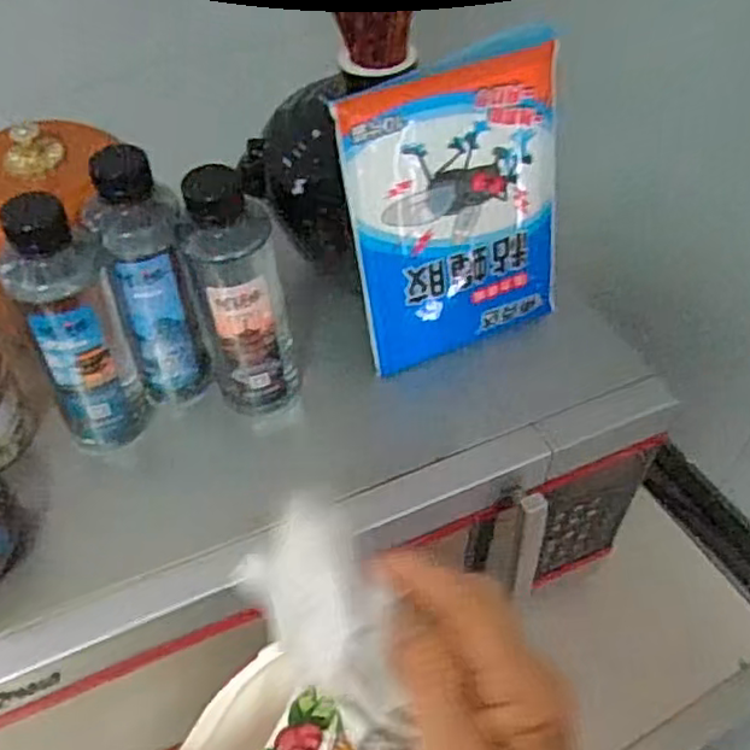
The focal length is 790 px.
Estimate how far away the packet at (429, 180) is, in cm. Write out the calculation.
Edges: (544, 27), (380, 375)
Physical size ≈ 24.9 cm
Apparent size = √((544 − 380)² + (375 − 27)²) = 385 px
Depth = focal length × physical size / apparent size = 790 × 24.9 / 385 = 51.1 cm
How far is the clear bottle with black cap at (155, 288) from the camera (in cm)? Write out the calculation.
Edges: (109, 144), (200, 396)
Physical size ≈ 16.5 cm
Apparent size = √((200 − 109)² + (396 − 144)²) = 268 px
Depth = focal length × physical size / apparent size = 790 × 16.5 / 268 = 48.6 cm
